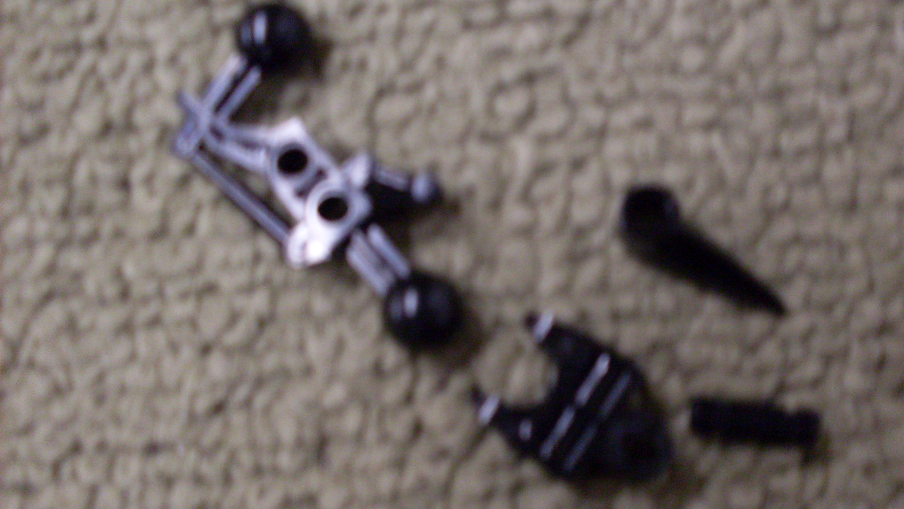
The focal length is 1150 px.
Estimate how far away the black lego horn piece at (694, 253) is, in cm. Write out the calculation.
Edges: (644, 185), (779, 314)
Physical size ~ 2.4 cm
Size in pixels = sqrt((779 - 644)**2 + (314 - 185)**2) = 187 px
Distance = focal length * physical size / size in pixels = 1150 * 2.4 / 187 = 14.8 cm
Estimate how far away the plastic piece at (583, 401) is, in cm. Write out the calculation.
Edges: (475, 387), (635, 481)
Physical size ~ 2.3 cm
Size in pixels = sqrt((635 - 475)**2 + (481 - 387)**2) = 186 px
Distance = focal length * physical size / size in pixels = 1150 * 2.3 / 186 = 14.2 cm
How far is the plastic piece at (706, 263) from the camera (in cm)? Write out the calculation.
Edges: (646, 184), (779, 314)
Physical size ~ 2.4 cm
Size in pixels = sqrt((779 - 646)**2 + (314 - 184)**2) = 186 px
Distance = focal length * physical size / size in pixels = 1150 * 2.4 / 186 = 14.8 cm
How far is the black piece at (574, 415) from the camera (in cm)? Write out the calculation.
Edges: (525, 324), (667, 430)
Physical size ~ 2.2 cm
Size in pixels = sqrt((667 - 525)**2 + (430 - 324)**2) = 177 px
Distance = focal length * physical size / size in pixels = 1150 * 2.2 / 177 = 14.3 cm
